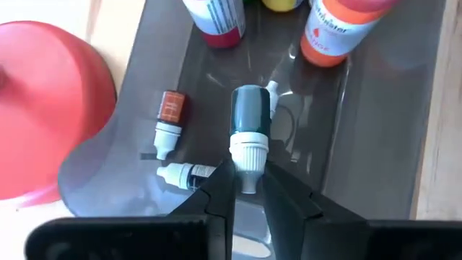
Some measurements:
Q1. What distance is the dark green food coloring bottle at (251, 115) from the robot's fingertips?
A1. 27 mm

